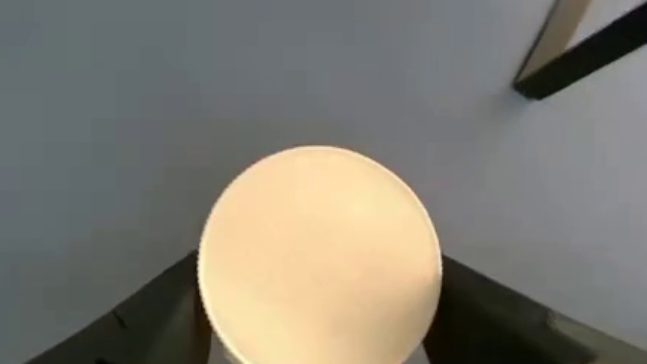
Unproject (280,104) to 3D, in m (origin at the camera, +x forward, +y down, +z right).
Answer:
(0.159, -0.025, -0.014)

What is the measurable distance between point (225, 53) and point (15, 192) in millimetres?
77

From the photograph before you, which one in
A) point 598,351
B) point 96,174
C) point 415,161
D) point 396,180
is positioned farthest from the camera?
point 415,161

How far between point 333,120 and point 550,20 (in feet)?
0.294

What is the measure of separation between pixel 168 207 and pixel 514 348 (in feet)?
0.347

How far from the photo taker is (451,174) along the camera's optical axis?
0.166 meters

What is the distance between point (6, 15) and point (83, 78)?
0.032m

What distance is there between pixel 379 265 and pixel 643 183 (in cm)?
13.7

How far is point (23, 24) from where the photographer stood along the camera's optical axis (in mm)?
147

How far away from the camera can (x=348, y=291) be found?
86 mm

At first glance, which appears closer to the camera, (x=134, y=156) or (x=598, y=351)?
(x=598, y=351)

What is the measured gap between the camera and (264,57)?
0.160m

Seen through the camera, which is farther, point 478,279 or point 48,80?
point 48,80

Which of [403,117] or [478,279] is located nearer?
[478,279]

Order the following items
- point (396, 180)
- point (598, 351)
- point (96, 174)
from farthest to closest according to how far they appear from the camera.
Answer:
point (96, 174), point (396, 180), point (598, 351)

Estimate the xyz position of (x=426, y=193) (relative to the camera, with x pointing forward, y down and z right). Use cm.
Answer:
(16.3, 0.4, 3.3)

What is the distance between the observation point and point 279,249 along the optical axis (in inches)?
3.37

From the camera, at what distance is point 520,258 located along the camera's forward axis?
16.5cm

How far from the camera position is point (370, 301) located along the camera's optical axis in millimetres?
86

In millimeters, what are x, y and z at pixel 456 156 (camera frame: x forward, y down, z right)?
(167, -8, 44)

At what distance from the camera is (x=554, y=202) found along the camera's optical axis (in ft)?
0.561

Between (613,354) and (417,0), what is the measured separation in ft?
0.453

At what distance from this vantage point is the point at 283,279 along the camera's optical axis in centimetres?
8.4
